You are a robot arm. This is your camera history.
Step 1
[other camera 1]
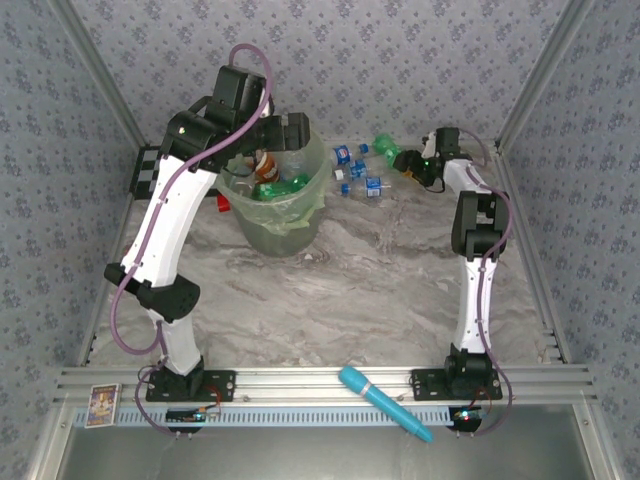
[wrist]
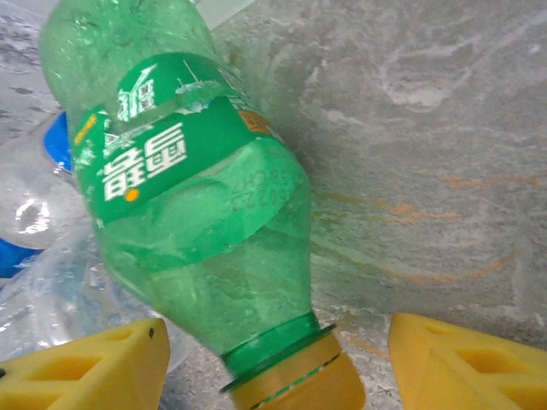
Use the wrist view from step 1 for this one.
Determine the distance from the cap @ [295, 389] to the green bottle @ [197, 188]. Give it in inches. approximately 2 inches
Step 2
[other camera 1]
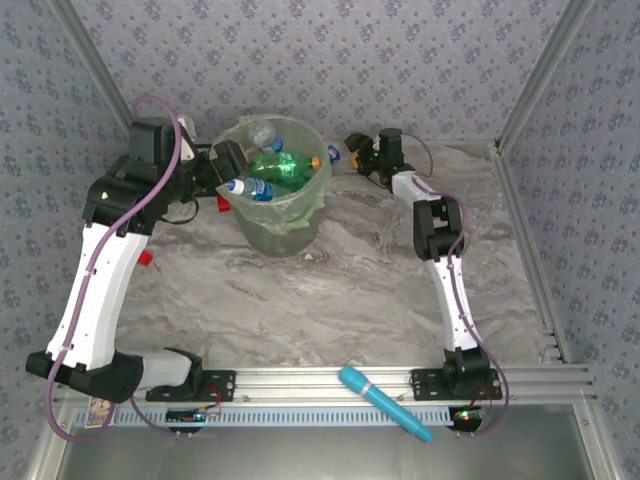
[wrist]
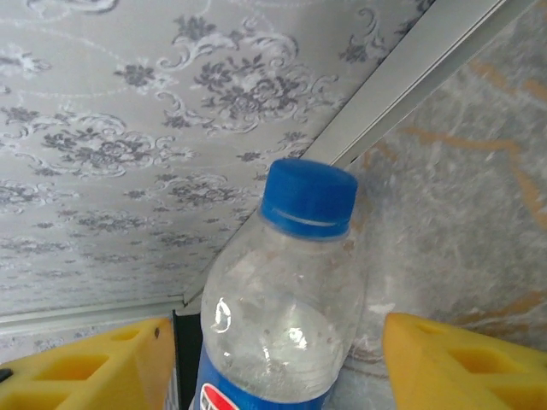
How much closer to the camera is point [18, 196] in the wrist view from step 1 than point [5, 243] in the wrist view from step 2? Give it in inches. 4 inches
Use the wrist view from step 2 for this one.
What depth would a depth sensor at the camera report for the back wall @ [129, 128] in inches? approximately 6 inches
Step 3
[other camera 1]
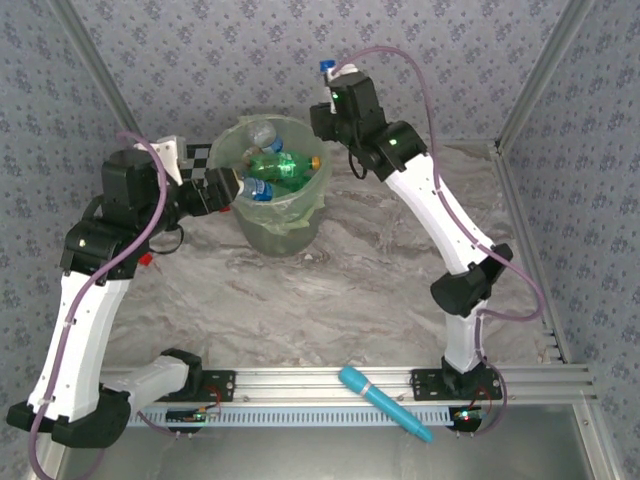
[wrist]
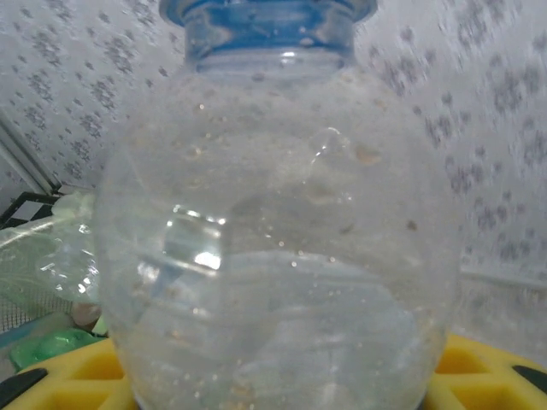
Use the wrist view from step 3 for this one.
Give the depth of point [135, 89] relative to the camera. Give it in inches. approximately 19 inches
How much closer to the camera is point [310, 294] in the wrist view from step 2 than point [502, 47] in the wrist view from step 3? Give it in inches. 8 inches
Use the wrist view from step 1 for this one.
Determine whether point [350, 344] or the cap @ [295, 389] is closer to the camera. the cap @ [295, 389]
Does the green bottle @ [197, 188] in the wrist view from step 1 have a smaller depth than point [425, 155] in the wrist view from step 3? yes
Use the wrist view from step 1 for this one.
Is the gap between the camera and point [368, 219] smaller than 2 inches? no
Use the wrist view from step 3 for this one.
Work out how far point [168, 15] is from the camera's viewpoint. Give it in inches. approximately 15 inches
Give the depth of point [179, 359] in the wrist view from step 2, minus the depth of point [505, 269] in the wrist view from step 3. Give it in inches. -7 inches
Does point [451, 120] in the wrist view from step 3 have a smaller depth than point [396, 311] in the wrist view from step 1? no
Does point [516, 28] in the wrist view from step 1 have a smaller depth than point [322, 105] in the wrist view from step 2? yes
